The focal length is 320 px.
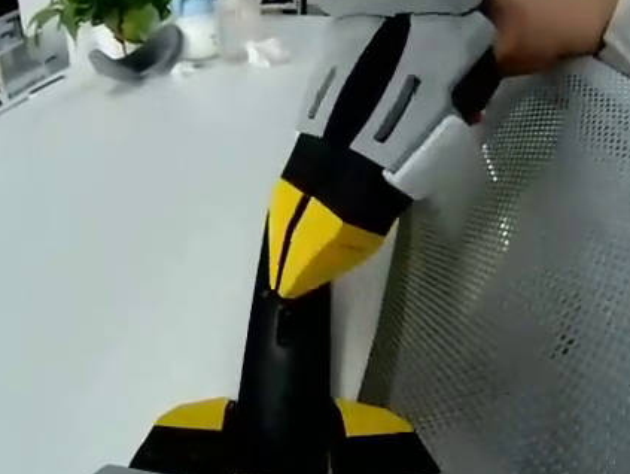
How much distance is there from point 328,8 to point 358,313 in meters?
0.146

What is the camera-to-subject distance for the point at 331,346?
14.5cm

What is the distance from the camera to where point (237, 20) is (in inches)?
16.60

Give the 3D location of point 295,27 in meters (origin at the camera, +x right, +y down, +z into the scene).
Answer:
(-0.046, -0.647, 0.819)

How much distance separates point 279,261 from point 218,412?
69mm

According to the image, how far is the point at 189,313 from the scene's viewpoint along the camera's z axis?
0.152 m

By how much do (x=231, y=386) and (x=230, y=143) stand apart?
0.217 meters

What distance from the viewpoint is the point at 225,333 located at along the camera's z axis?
0.146 meters

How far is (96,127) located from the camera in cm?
31.7

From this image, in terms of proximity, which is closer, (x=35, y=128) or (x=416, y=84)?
(x=416, y=84)

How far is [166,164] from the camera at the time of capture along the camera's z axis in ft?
0.817

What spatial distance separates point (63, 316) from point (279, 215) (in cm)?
14.5

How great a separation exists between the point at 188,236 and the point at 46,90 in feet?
2.578

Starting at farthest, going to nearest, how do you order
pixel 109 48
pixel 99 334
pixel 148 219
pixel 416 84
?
pixel 109 48 > pixel 148 219 > pixel 99 334 > pixel 416 84

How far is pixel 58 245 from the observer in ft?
0.582

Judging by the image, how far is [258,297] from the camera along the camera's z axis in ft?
0.487

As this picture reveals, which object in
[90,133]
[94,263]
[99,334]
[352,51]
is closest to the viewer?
[352,51]

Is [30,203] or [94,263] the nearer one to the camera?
[94,263]

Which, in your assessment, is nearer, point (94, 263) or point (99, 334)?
point (99, 334)

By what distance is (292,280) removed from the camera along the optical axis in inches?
5.10

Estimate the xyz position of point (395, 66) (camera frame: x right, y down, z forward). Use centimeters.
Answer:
(3.3, -6.6, 10.8)

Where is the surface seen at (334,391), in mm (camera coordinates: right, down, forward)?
(10, 69, 129)

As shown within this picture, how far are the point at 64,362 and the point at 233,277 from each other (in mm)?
111
